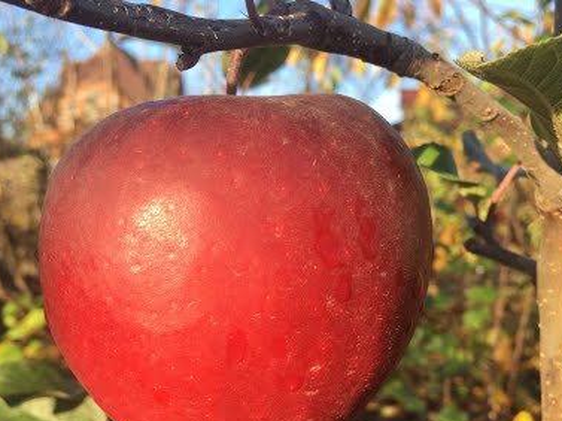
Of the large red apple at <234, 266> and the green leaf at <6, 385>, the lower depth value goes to the large red apple.
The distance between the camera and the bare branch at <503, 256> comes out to 31.9 centimeters.
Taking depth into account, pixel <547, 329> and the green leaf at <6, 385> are 17.8 centimeters apart.
